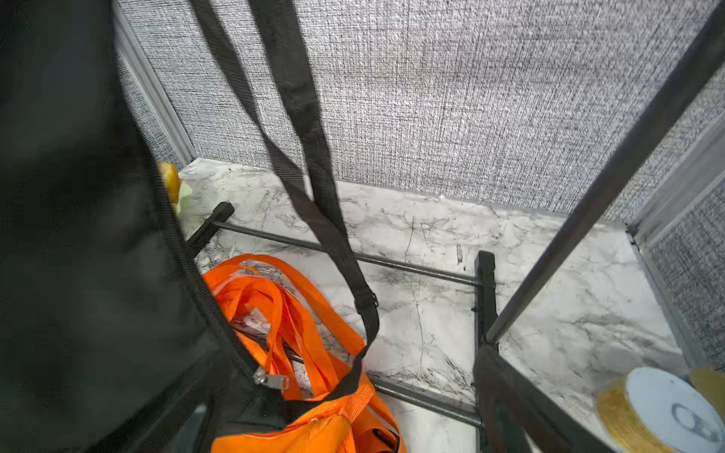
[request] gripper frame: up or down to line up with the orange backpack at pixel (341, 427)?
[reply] Move the gripper down.
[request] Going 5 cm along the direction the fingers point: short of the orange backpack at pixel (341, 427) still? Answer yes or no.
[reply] yes
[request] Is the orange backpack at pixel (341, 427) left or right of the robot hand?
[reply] It's left for the orange backpack at pixel (341, 427).
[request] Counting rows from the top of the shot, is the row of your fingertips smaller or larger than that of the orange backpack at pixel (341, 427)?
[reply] The row number is smaller for the fingertips.
